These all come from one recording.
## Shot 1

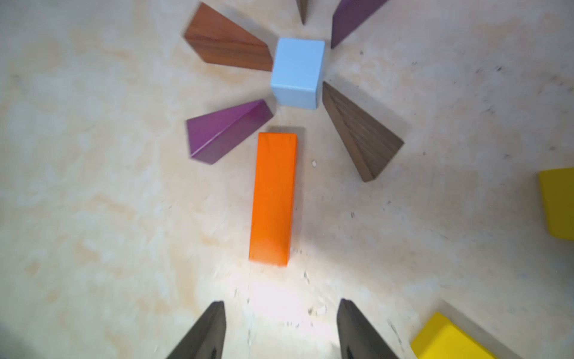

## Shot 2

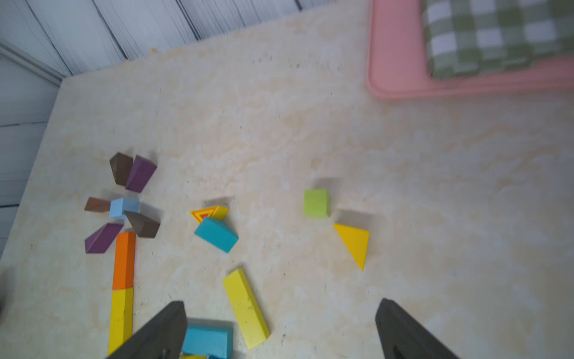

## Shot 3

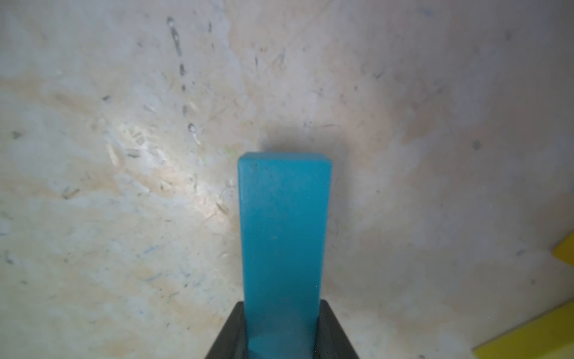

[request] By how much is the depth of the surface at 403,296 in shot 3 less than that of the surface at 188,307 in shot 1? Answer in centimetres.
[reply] 7.1
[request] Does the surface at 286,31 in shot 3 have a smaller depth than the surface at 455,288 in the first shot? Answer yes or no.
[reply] Yes
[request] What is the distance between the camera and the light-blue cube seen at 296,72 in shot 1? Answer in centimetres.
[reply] 12.3
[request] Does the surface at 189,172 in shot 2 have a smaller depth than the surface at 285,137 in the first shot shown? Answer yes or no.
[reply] No
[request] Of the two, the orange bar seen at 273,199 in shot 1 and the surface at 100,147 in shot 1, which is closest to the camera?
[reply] orange bar seen at 273,199 in shot 1
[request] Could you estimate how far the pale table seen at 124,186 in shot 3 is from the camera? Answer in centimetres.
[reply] 8.5
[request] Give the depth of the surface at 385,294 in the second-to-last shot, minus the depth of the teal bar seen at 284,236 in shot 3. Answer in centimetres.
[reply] 16.3
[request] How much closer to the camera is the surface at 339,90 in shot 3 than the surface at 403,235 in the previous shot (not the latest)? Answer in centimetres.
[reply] 16.3
